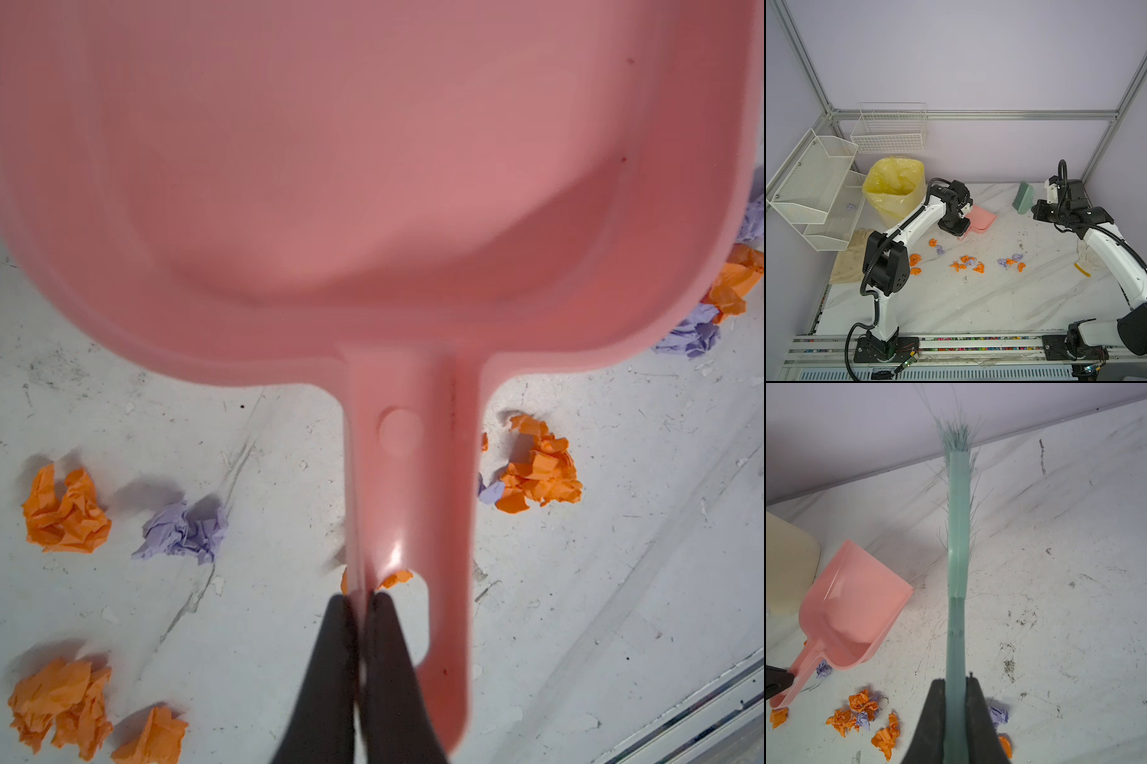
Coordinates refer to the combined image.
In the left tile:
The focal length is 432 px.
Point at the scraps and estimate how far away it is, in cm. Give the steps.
Pixel: (67, 510)
Opposite edges: (22, 506), (103, 511)
Span in the image = √((103 − 22)² + (511 − 506)²) = 81 px
Physical span ≈ 3.4 cm
Depth = focal length × physical span ÷ span in the image = 432 × 3.4 ÷ 81 = 18.1 cm
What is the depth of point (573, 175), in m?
0.112
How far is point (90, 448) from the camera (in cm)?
19.9
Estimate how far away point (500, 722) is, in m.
0.280
